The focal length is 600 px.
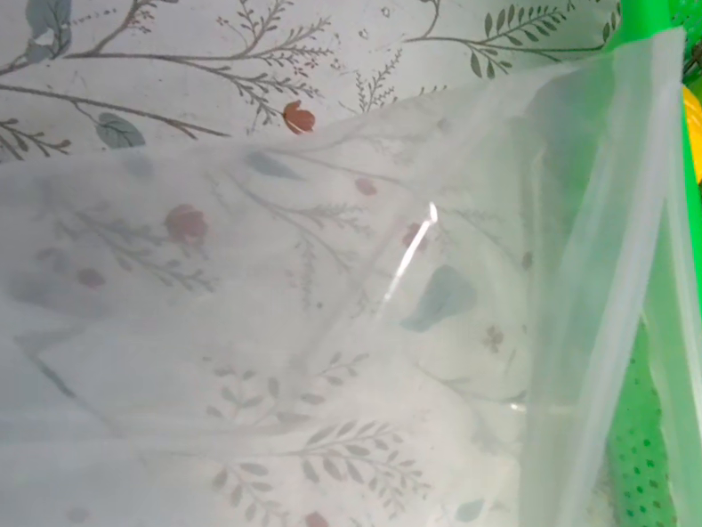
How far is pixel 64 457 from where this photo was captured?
0.646ft

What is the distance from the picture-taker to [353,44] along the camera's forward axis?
24.9 centimetres

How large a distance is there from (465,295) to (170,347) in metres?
0.104

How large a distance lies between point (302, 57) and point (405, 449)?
13.9 centimetres

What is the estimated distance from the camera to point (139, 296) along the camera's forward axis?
211 mm

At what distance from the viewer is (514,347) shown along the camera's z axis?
241mm

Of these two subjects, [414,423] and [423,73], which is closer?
[414,423]

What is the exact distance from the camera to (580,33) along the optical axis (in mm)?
284

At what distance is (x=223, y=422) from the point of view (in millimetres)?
208

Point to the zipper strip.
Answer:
[681, 359]

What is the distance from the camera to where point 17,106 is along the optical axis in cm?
21.5

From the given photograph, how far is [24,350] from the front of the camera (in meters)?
0.201

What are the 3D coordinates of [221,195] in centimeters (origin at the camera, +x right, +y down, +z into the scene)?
(-3.9, -2.0, 22.4)

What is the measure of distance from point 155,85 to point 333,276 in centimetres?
7.8

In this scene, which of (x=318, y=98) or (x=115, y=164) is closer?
(x=115, y=164)

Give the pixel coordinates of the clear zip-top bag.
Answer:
[227,359]

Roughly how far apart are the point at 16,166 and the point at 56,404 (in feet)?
0.213

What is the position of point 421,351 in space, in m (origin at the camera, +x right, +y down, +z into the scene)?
(0.028, 0.031, 0.230)
